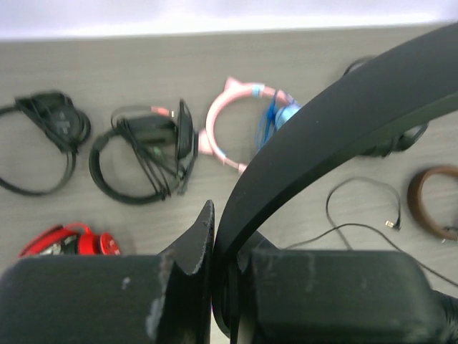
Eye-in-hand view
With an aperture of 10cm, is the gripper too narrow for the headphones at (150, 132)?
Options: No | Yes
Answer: Yes
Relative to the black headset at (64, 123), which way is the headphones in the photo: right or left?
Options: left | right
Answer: right
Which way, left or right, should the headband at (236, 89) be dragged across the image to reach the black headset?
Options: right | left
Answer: left
